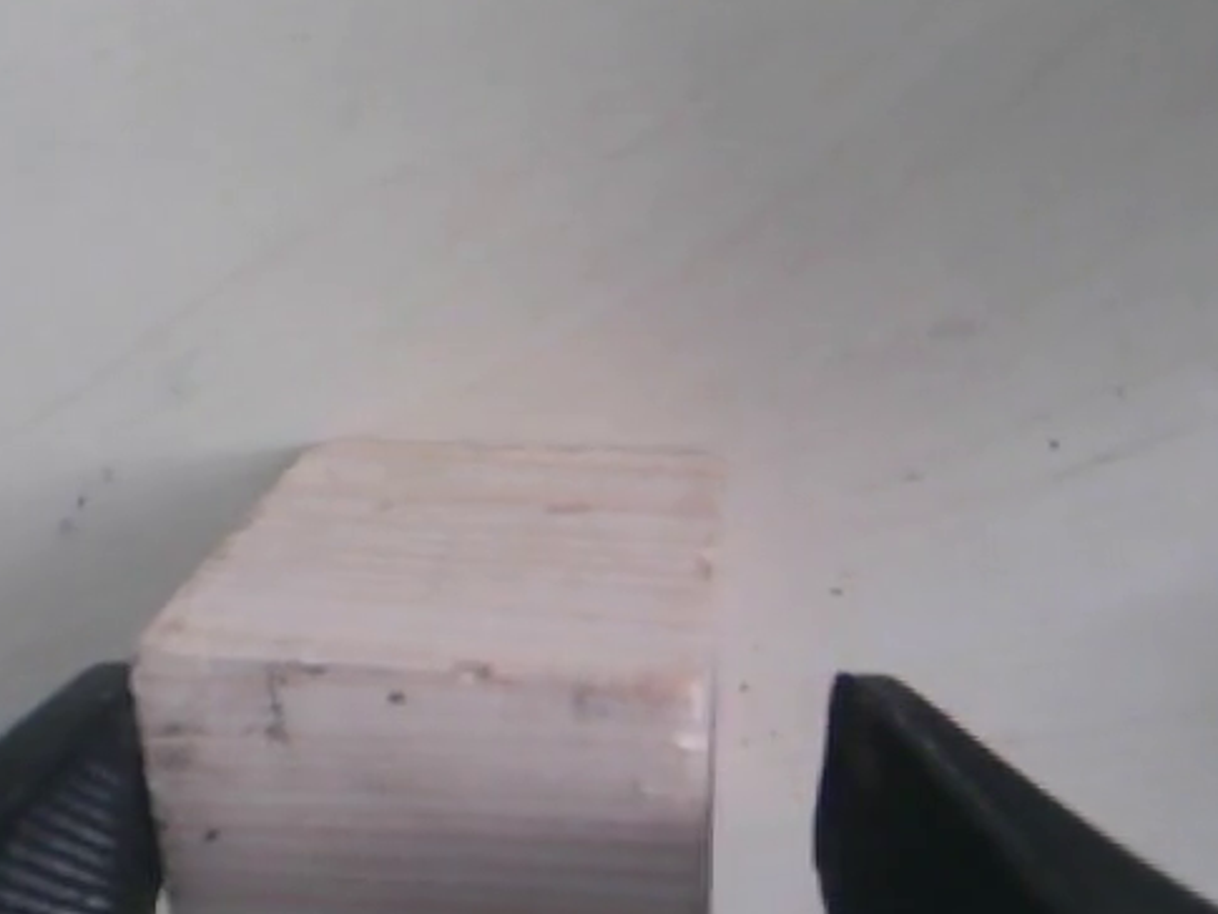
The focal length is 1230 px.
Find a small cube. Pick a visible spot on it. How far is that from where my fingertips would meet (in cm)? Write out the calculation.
Where the fingertips would meet: pixel (509, 760), depth ≈ 12.0 cm
Small cube: pixel (428, 694), depth ≈ 9.9 cm
Forward = object depth - fingertip depth = 9.9 - 12.0 = -2.1 cm
Right of the fingertips ≈ -0.7 cm
Down from the fingertips ≈ -1.1 cm
Total distance = √(forward² + right² + down²) = √((-2.1)² + (-0.7)² + (-1.1)²) = 2.5 cm
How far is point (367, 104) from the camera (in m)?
0.137
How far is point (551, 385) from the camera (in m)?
0.145
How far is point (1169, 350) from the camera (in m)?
0.129
